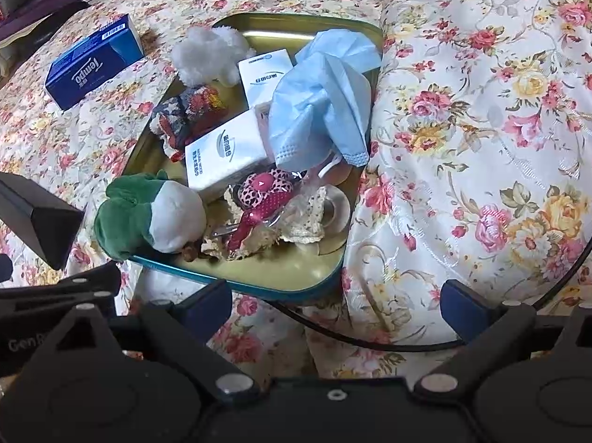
Operator: Need depth of the dark blue Tempo tissue box seen at 94,60 from the camera.
Robot: Approx. 14.9 inches.
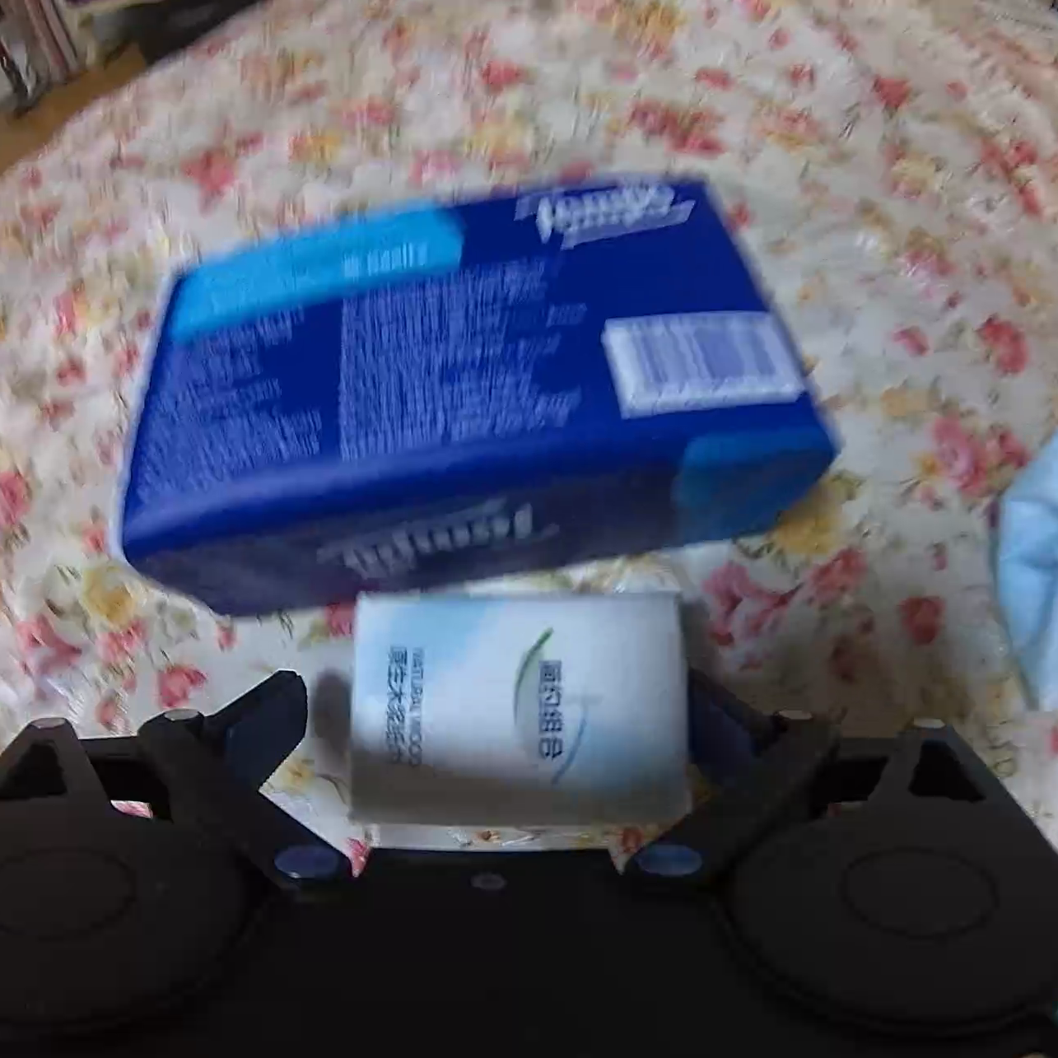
Operator: Need depth of the floral-patterned bed cover seen at 927,176 from the camera.
Robot: Approx. 9.1 inches.
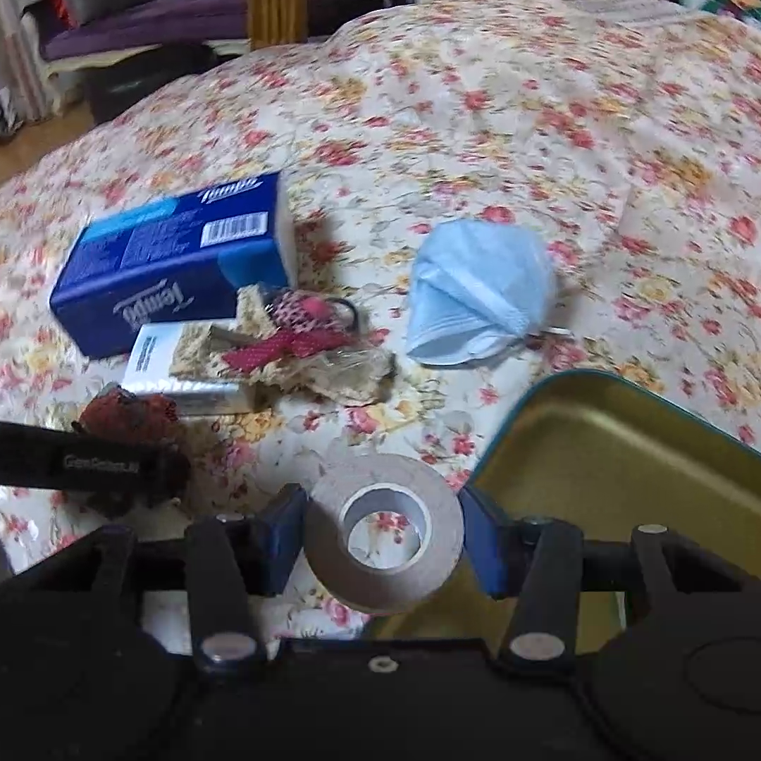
Operator: Need depth of the floral bedspread seen at 734,227 from the camera.
Robot: Approx. 13.9 inches.
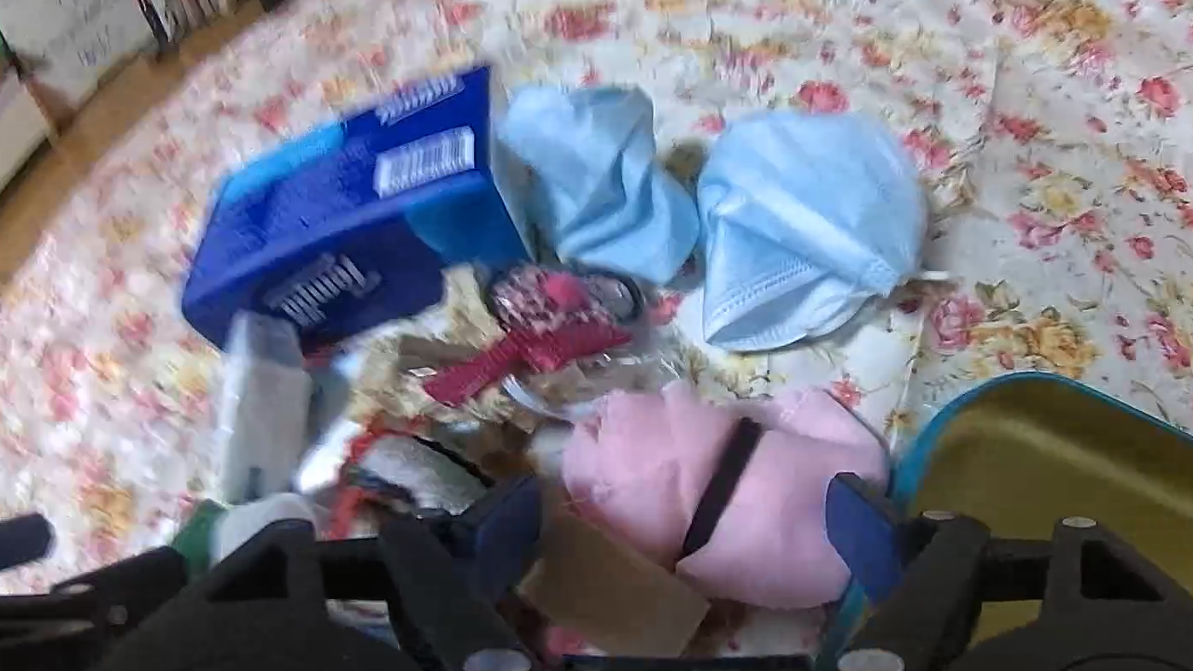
Operator: Need depth of the dark blue tissue pack seen at 336,233 from the camera.
Robot: Approx. 8.1 inches.
